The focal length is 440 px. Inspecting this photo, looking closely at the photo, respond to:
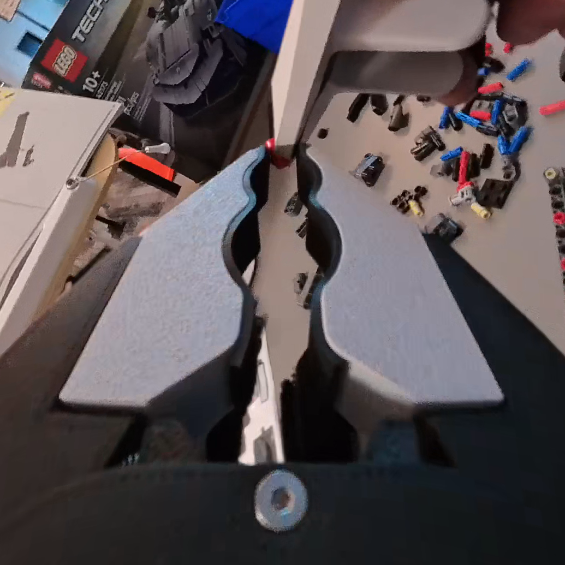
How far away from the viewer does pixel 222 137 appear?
59.8 centimetres

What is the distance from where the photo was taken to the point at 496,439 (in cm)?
6.4

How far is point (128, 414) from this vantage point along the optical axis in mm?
67

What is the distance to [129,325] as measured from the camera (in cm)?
7.7

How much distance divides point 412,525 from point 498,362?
0.100 feet

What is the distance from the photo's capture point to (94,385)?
70 millimetres

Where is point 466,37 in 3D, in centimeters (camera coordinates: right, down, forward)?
(5.5, -7.5, 11.9)

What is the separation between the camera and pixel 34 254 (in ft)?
1.148

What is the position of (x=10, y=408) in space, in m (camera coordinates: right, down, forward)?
(-0.039, 0.016, 0.067)

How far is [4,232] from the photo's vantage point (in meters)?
0.368

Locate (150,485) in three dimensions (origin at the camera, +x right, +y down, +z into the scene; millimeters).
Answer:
(-15, 22, 56)

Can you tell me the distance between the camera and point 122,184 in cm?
478.5

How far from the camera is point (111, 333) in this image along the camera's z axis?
0.076 meters
